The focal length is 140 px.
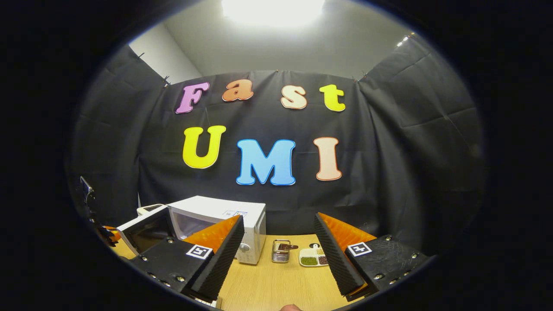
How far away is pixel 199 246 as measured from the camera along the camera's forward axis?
2.60 inches

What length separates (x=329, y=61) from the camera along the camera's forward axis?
1618 mm

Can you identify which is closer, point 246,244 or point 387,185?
point 246,244

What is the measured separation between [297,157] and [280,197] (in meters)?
0.285

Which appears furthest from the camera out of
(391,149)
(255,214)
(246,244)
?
(391,149)

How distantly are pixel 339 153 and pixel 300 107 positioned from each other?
1.376 feet

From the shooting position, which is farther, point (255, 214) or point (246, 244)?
point (255, 214)

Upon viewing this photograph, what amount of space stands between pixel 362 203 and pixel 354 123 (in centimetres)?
60.5

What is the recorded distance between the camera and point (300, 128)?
0.825 metres

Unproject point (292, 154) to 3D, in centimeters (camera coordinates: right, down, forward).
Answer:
(8.3, -2.4, 79.7)

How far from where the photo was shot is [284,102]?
84.9 cm

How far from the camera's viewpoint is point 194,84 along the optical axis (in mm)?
868

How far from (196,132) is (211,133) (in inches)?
4.46

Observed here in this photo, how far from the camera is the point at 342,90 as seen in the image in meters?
0.877

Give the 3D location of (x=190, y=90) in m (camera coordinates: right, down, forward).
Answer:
(-0.730, -0.638, 0.849)

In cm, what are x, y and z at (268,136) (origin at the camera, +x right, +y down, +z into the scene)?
(-5.6, -14.7, 81.0)

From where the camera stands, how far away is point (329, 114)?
2.757 ft

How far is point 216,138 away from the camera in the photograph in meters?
0.794

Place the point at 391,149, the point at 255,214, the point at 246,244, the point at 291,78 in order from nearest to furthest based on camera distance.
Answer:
1. the point at 246,244
2. the point at 255,214
3. the point at 391,149
4. the point at 291,78

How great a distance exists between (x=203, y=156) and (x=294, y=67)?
222.2cm

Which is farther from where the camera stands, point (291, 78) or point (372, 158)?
point (291, 78)

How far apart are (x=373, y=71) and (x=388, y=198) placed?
99.1cm

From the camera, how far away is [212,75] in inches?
35.05
